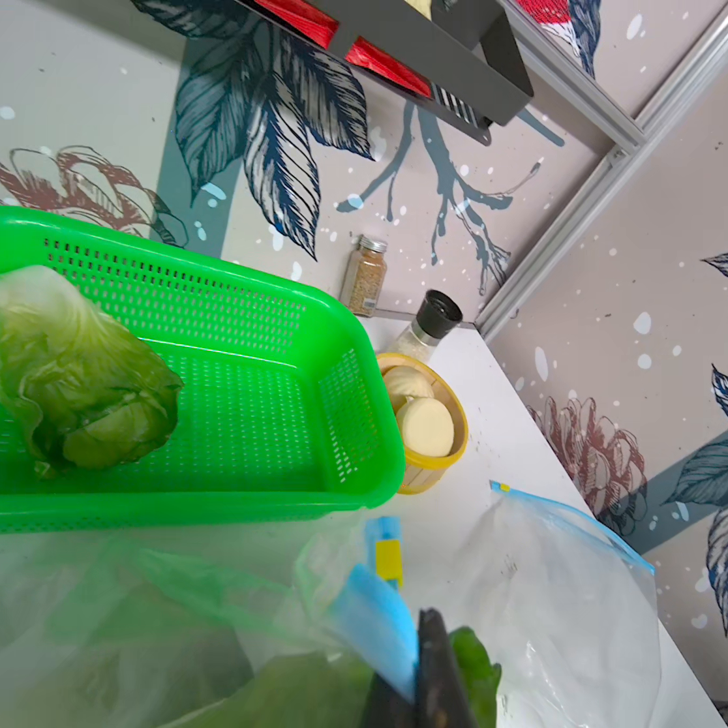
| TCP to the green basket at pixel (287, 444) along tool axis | 14 inches. |
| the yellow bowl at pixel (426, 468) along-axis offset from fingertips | 14 inches. |
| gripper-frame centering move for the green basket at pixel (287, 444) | 5 inches to the left; 8 inches down. |
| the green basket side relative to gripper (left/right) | Left. |
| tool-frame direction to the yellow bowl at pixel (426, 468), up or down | Down. |
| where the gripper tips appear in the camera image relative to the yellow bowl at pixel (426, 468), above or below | Below. |
